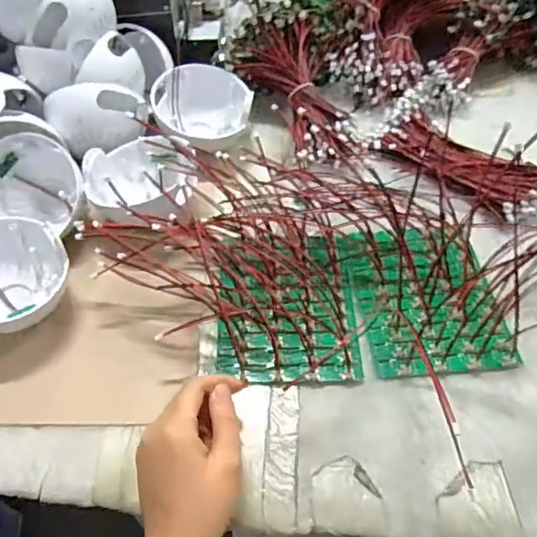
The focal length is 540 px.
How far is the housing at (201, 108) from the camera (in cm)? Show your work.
Edge pixels: (149, 98), (253, 98)
Physical size: about 12.3 cm
Size in pixels = 253 - 149 = 104 px
Depth = focal length * physical size / size in pixels = 540 * 12.3 / 104 = 63.9 cm
